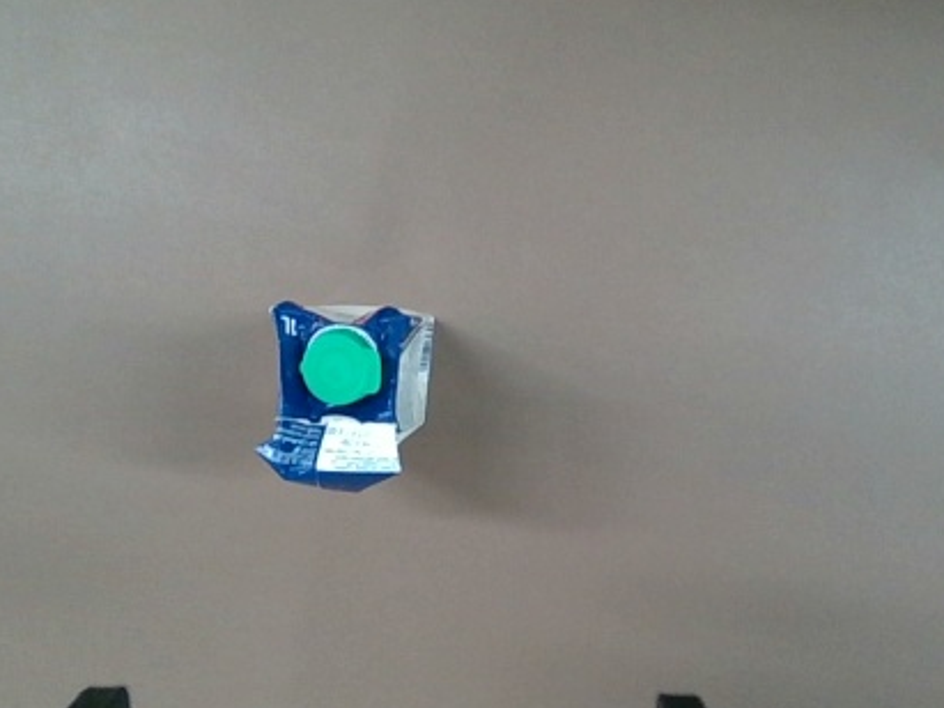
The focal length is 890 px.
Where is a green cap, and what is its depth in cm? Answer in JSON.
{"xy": [341, 364], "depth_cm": 37.7}
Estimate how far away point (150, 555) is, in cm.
58.6
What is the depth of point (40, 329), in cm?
57.4
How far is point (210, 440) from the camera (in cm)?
57.8
